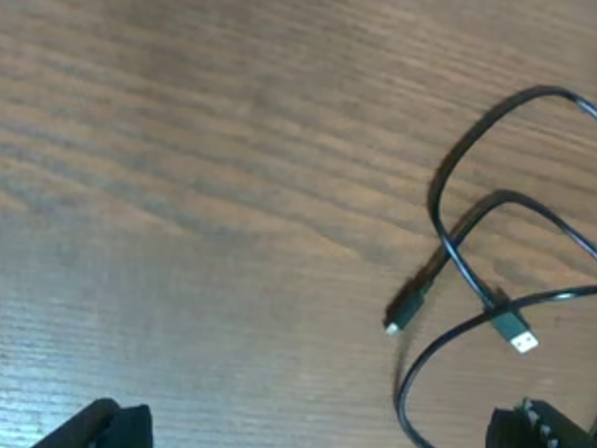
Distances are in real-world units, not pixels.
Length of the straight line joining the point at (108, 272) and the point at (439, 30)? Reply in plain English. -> Estimated: 8.4 inches.
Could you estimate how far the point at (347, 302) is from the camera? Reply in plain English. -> Maybe 13.0 inches.
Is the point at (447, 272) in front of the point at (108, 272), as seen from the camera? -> Nope.
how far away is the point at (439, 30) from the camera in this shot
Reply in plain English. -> 13.5 inches, roughly.
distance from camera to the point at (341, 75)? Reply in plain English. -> 12.9 inches from the camera.
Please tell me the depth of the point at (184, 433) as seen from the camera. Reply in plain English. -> 12.1 inches from the camera.
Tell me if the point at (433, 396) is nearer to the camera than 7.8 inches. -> Nope.
